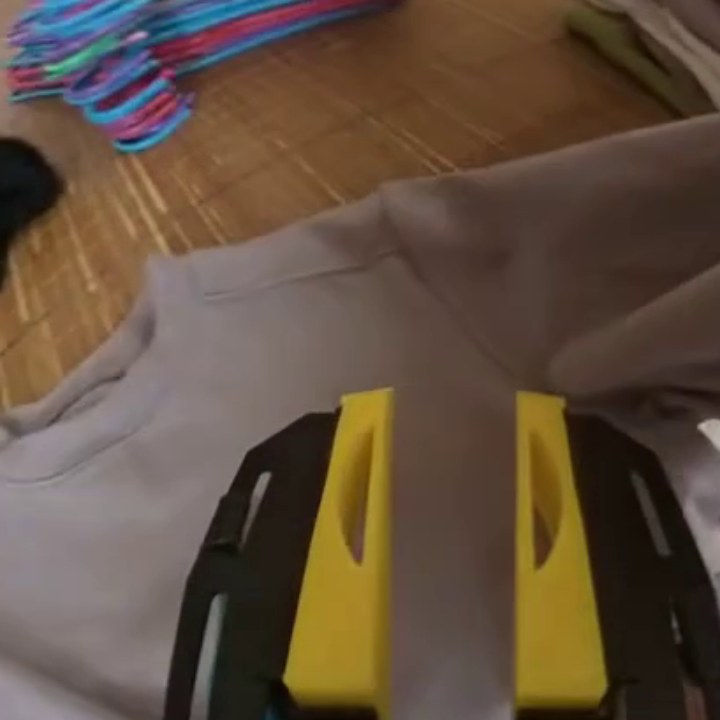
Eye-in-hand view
Q: Are the camera and pixel (x=94, y=625) more than 500 mm apart? (Y/N)
A: N
Q: Is pixel (x=270, y=528) less than 30 mm out from the lens? (Y/N)
A: N
Q: What distance is pixel (x=196, y=335) from the camera at, in mm? No need to be exact. Answer in a sentence.
A: That's 293 mm.
Q: Please determine how far apart pixel (x=419, y=442) and pixel (x=196, y=335) are. (in mm) No need to be exact. Tell me briefly.
A: Around 149 mm, point to point.
